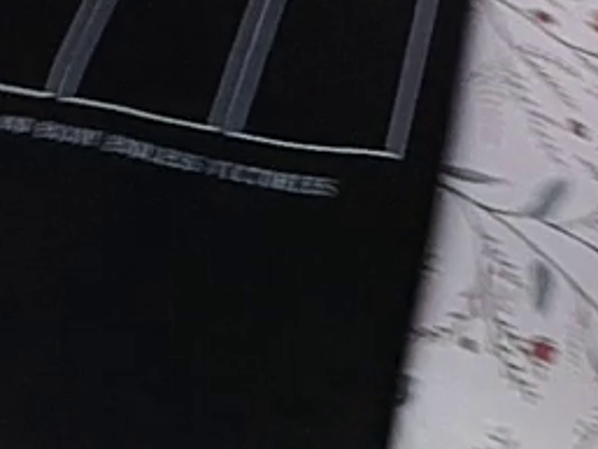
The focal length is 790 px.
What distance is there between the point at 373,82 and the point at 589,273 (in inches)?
4.76

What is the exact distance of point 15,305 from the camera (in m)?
0.30

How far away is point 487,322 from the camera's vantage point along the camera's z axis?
0.31 m

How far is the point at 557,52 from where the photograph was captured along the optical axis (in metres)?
0.35

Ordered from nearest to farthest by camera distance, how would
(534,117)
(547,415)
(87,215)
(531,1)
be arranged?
(547,415) → (87,215) → (534,117) → (531,1)

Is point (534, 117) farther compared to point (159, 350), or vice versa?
point (534, 117)

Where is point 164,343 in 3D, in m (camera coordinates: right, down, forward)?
(-0.052, 0.045, 0.297)

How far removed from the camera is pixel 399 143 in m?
0.32

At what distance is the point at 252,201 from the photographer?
0.32 m

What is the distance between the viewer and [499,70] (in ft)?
1.15

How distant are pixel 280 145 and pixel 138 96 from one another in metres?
0.07

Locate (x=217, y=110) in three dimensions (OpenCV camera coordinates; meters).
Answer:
(-0.034, -0.048, 0.332)

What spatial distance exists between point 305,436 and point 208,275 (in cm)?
7.3

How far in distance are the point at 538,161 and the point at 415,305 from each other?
91 mm

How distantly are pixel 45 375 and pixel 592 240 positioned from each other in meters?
0.23

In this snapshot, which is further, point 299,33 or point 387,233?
point 299,33

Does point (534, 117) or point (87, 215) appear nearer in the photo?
point (87, 215)

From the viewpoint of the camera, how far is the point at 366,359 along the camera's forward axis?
29.1 cm

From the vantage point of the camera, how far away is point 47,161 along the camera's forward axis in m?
0.32

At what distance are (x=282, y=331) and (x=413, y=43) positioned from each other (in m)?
0.14

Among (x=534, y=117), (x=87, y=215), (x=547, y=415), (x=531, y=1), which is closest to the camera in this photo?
(x=547, y=415)

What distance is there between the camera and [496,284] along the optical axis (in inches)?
12.30

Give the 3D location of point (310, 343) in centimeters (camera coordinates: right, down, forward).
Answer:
(0.4, 4.4, 29.5)
